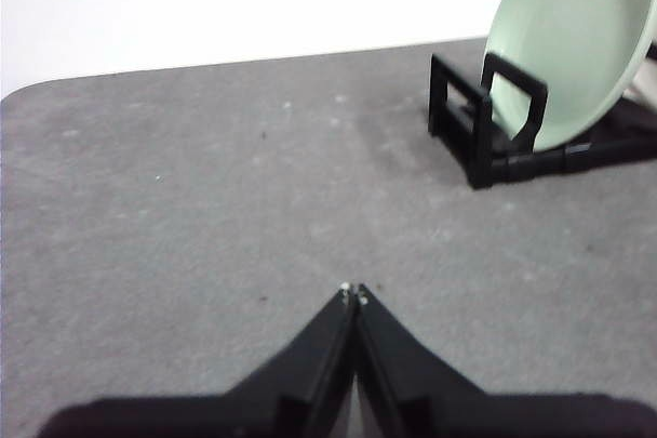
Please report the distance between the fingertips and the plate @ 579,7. 0.408 metres.
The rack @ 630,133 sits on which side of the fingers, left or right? Right.
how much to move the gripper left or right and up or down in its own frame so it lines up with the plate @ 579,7 Right by 0.197 metres; up by 0.080 metres.
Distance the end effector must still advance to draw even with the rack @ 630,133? 0.327 metres.
